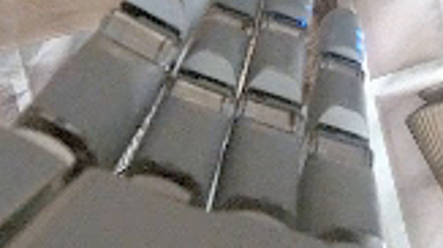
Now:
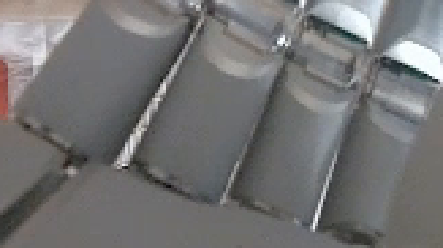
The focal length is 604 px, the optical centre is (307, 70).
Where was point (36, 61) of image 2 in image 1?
[18, 87]
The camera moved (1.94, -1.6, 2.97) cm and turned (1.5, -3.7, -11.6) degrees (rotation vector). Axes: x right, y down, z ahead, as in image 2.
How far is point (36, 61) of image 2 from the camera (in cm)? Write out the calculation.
Same point in image 1: (18, 87)
Lens distortion: small
With the camera's turn undone = (18, 87) rotated by (-1.5, 3.7, 11.6) degrees = (65, 49)
Parallax in x = 65 - 36 = 29 px
Pixels from centre = 65 - 307 = -242 px
Depth = (focal length * move right - pixels from centre * move ahead) / parallax = (604 * 1.94 - (-242) * 2.97) / 29 = (1171.76 - (-718.74)) / 29 = 1890.5 / 29 = 65.2 cm
